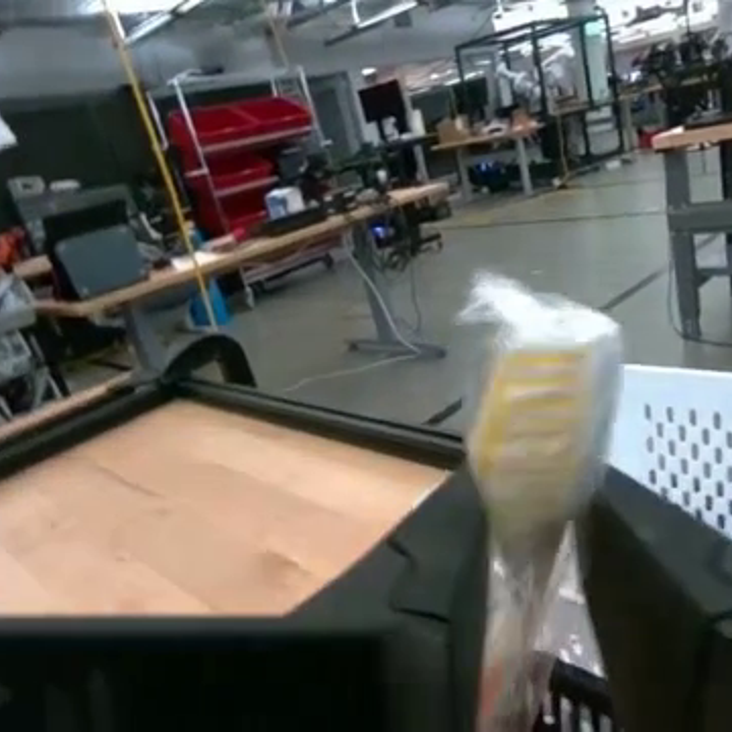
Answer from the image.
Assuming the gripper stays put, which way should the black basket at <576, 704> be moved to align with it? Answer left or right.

left

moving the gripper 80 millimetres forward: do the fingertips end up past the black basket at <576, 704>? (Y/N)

Y.

